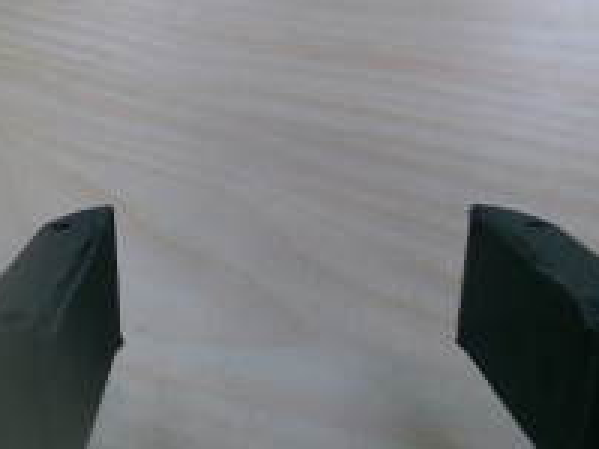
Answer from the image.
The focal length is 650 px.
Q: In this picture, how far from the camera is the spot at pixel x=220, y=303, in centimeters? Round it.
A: 14 centimeters.
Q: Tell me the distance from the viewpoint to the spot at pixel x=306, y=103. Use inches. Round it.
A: Depth: 7 inches.
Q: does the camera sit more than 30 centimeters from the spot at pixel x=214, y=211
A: No
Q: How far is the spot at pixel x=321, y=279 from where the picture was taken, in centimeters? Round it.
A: Maybe 14 centimeters.
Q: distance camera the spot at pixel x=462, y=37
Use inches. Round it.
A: That's 7 inches.
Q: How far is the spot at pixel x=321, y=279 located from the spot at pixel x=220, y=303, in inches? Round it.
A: ~1 inch
